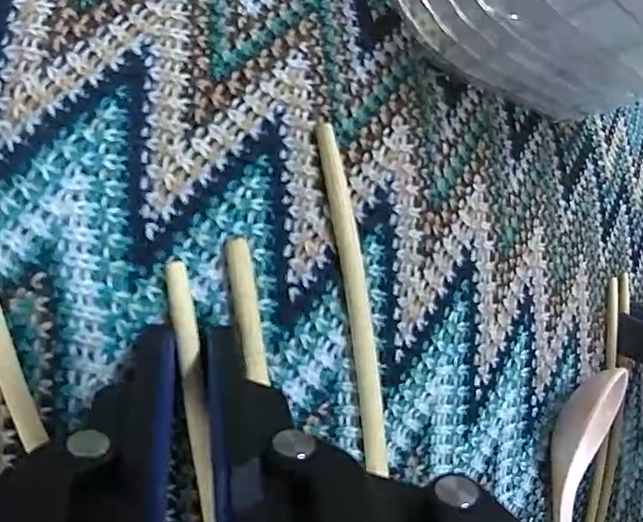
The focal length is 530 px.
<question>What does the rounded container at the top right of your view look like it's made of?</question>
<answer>Clear plastic or glass</answer>
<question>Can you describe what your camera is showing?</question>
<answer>Several thin, pale yellowish sticks lie on a multicoloured zigzag-patterned cloth, with a spoon at the right, a clear rounded container at the top right and black gripper parts along the bottom.</answer>
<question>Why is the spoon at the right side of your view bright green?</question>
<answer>The spoon isn't green; it's a pale, pinkish-tan colour.</answer>
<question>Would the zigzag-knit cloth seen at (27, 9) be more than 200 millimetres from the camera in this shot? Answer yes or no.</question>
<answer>no</answer>
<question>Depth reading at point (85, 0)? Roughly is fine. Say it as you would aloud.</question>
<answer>one hundred thirteen millimetres</answer>
